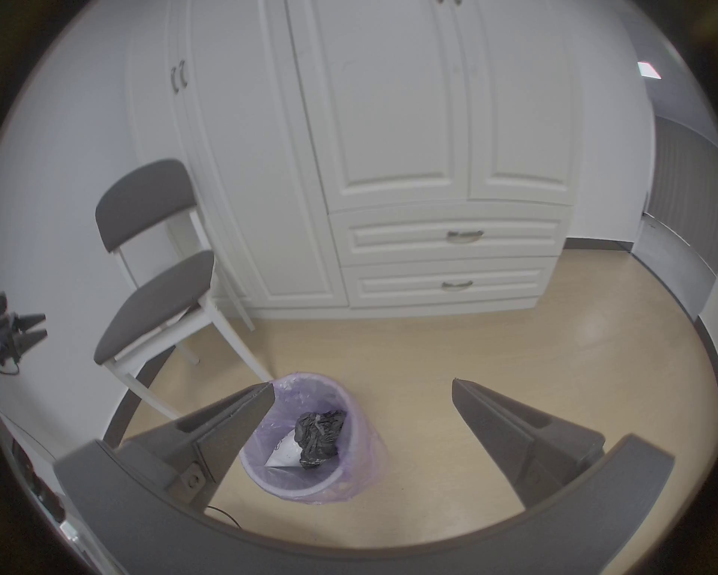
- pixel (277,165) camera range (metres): 0.465
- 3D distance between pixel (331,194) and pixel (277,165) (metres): 0.177
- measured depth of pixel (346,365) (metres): 0.642
